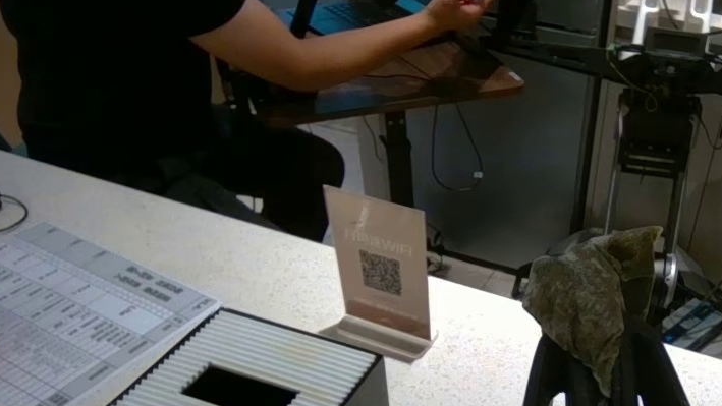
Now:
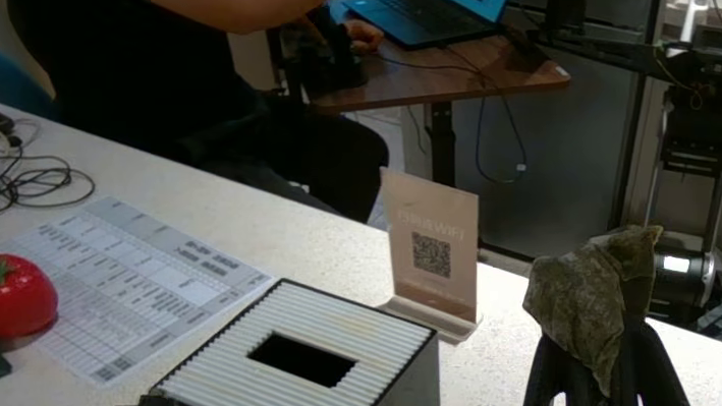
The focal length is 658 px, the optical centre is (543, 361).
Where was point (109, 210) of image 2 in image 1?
[43, 236]
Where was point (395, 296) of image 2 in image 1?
[347, 315]
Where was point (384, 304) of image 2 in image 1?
[335, 325]
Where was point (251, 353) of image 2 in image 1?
[185, 389]
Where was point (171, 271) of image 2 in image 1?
[111, 298]
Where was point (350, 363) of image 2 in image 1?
[292, 394]
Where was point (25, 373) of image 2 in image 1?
out of view
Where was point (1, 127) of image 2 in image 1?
out of view
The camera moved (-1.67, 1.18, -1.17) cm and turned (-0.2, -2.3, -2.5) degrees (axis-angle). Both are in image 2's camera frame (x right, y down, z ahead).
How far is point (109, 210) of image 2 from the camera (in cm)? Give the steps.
Same point in image 1: (43, 236)
Lens distortion: small
With the camera's turn undone = (43, 236) rotated by (0.2, 2.3, 2.5) degrees = (89, 217)
Disparity in x = 89 - 109 = -20 px
Pixels from centre = 89 - 543 = -454 px
Depth = (focal length * move right - pixels from centre * move ahead) / disparity = (658 * (-1.67) - (-454) * (-1.17)) / (-20) = (-1098.86 - 531.18) / (-20) = -1630.04 / (-20) = 81.5 cm
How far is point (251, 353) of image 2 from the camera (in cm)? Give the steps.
Same point in image 1: (185, 389)
Lens distortion: small
With the camera's turn undone = (185, 389) rotated by (0.2, 2.3, 2.5) degrees = (218, 371)
Disparity in x = 218 - 251 = -33 px
Pixels from centre = 218 - 543 = -325 px
Depth = (focal length * move right - pixels from centre * move ahead) / disparity = (658 * (-1.67) - (-325) * (-1.17)) / (-33) = (-1098.86 - 380.25) / (-33) = -1479.11 / (-33) = 44.8 cm
